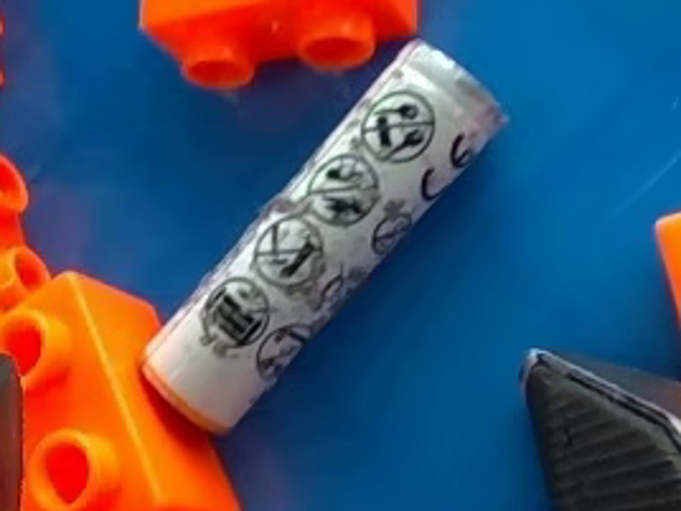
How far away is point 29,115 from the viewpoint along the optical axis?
143mm

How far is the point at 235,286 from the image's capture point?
10.9 centimetres

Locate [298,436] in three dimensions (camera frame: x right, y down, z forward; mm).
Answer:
(-5, 21, 115)

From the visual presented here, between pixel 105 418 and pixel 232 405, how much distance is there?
1.4 centimetres

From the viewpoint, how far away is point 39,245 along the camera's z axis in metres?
0.137

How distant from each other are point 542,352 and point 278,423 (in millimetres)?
32

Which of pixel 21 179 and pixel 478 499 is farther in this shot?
pixel 21 179

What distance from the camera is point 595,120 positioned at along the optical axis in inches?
4.46

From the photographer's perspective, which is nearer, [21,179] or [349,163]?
[349,163]

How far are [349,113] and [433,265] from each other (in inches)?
0.87

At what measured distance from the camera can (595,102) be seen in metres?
0.114

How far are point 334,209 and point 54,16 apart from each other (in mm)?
64

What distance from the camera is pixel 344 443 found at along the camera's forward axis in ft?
0.370

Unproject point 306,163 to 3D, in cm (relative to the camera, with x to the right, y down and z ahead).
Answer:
(-0.4, -1.0, 11.3)

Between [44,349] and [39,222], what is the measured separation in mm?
36

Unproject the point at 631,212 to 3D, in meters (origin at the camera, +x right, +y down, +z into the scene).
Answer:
(0.029, -0.004, 0.109)

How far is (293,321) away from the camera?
109 millimetres

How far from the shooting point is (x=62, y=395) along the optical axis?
0.107m

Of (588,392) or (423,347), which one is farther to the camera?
(423,347)

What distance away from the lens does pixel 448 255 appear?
115 mm

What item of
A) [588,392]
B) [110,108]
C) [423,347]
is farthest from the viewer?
[110,108]

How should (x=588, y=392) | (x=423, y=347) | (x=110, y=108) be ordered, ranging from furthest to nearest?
(x=110, y=108)
(x=423, y=347)
(x=588, y=392)

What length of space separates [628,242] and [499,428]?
23 mm
